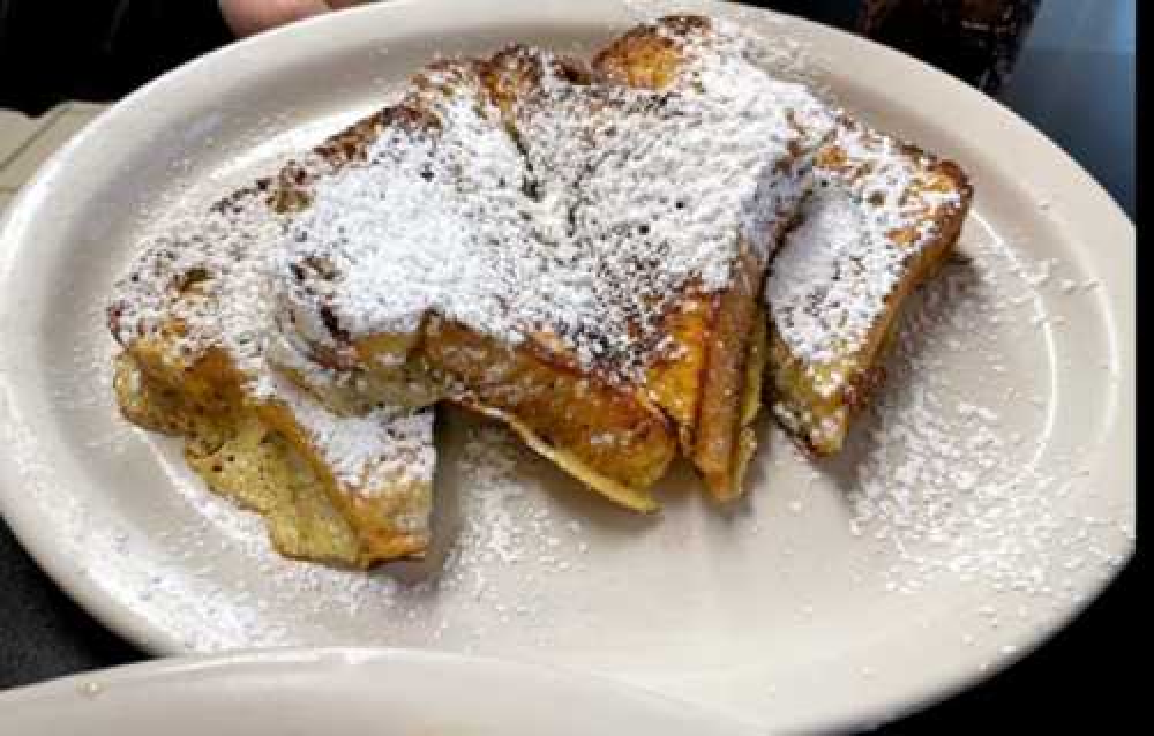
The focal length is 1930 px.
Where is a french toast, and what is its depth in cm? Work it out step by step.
Pixel: (531, 287)
Edges: (116, 384), (968, 183)
Size in pixels = sqrt((968 - 116)**2 + (384 - 183)**2) = 875 px
Actual size ~ 21.7 cm
Depth = focal length * actual size / size in pixels = 1930 * 21.7 / 875 = 47.9 cm
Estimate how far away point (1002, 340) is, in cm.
51.1
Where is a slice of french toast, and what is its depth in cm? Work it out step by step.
Pixel: (566, 250)
Edges: (285, 310), (802, 194)
Size in pixels = sqrt((802 - 285)**2 + (310 - 194)**2) = 530 px
Actual size ~ 13.2 cm
Depth = focal length * actual size / size in pixels = 1930 * 13.2 / 530 = 48.1 cm
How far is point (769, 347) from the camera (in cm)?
48.9
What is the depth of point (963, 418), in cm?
49.3
